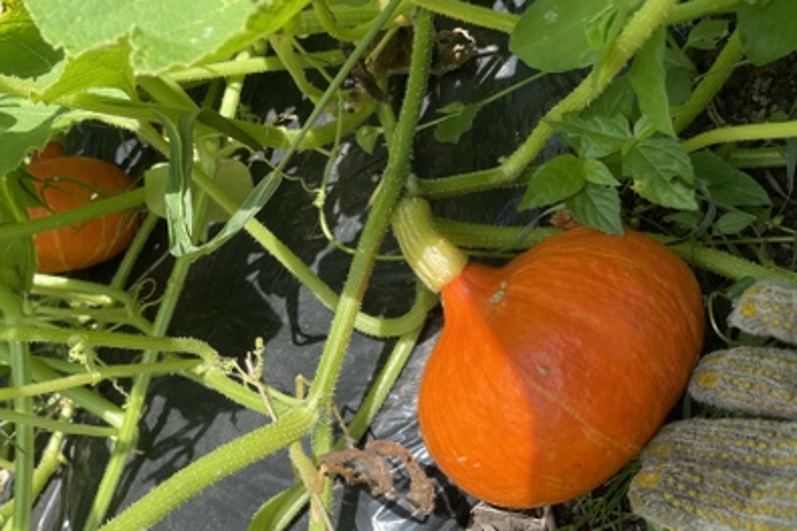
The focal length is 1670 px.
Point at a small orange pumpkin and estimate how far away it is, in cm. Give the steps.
Pixel: (559, 366)
Edge pixels: (446, 471), (676, 257)
Apparent size = √((676 - 446)² + (471 - 257)²) = 314 px
Real size ≈ 16.7 cm
Distance = focal length × real size / apparent size = 1670 × 16.7 / 314 = 88.8 cm
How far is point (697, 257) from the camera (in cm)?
90.9
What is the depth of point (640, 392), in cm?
87.3
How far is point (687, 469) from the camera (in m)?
0.84
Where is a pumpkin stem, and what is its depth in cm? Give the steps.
Pixel: (426, 245)
Edge pixels: (400, 202), (448, 281)
Apparent size = √((448 - 400)² + (281 - 202)²) = 92 px
Real size ≈ 5.3 cm
Distance = focal length × real size / apparent size = 1670 × 5.3 / 92 = 96.2 cm
